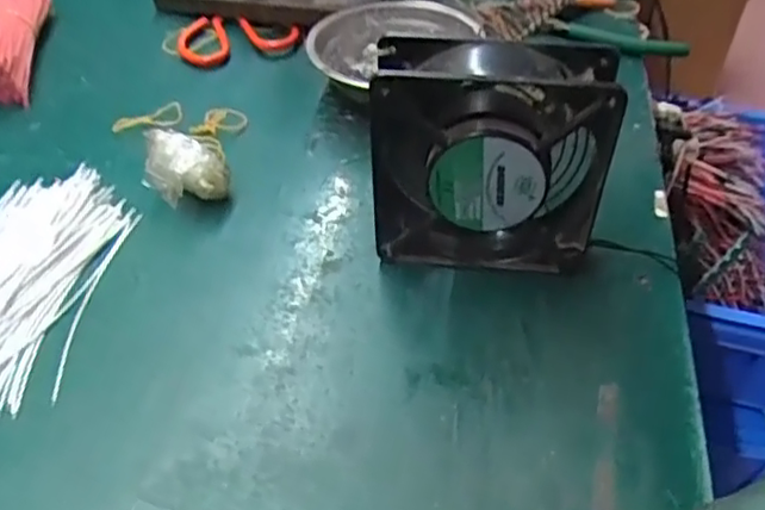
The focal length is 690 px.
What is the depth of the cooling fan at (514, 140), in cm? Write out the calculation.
Opposite edges: (370, 143), (617, 143)
Physical size ≈ 13.3 cm
Size in pixels = 617 - 370 = 247 px
Distance = focal length × physical size / size in pixels = 690 × 13.3 / 247 = 37.2 cm
